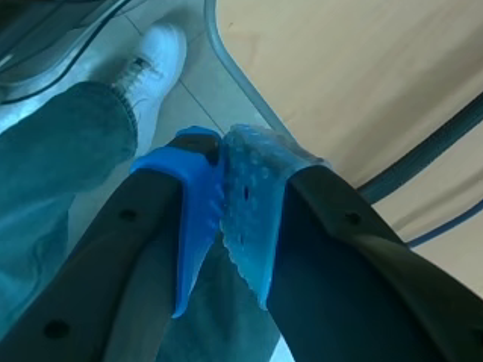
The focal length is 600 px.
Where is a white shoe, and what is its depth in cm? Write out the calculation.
Position in the image: (152, 73)
Edge pixels: (120, 75), (165, 94)
Size in pixels = √((165 − 120)² + (94 − 75)²) = 49 px
Actual size ≈ 8.9 cm
Depth = focal length × actual size ÷ size in pixels = 600 × 8.9 ÷ 49 = 109.0 cm
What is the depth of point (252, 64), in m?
0.40
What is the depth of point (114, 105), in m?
1.04
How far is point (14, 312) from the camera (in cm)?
79.3
